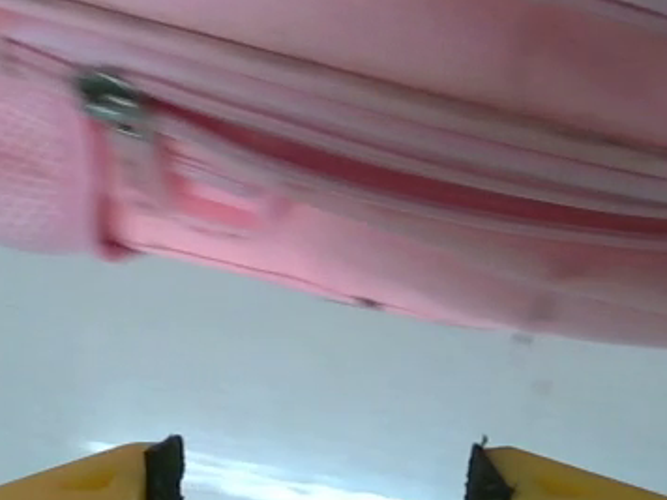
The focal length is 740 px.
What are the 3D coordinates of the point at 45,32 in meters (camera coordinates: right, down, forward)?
(-0.049, -0.037, 0.122)

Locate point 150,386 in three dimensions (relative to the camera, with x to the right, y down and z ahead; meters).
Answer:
(-0.054, 0.040, 0.216)

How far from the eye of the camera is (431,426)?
200 millimetres

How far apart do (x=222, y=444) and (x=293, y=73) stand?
5.15 inches

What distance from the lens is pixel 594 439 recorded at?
19.1cm

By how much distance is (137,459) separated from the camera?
0.085 metres

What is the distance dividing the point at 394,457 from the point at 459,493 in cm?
1.9

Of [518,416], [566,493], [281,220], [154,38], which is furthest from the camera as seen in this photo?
[518,416]

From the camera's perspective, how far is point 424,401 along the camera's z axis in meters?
0.200

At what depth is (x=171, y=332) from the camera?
213mm

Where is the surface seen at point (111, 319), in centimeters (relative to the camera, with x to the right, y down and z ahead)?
(-6.6, 2.0, 21.7)

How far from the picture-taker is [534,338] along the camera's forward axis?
0.192 metres

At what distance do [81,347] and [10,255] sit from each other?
0.118 feet

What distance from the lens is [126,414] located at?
0.219 metres

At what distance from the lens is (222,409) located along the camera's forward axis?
8.36 inches

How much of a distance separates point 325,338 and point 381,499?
4.7 cm

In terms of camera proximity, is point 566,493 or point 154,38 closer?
point 566,493

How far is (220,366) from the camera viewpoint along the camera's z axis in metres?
0.211

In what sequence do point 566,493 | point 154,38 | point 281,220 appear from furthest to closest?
point 281,220 → point 154,38 → point 566,493

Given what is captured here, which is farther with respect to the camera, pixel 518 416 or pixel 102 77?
pixel 518 416

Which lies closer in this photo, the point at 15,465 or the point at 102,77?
the point at 102,77

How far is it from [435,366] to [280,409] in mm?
46

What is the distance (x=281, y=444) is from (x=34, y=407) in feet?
0.260
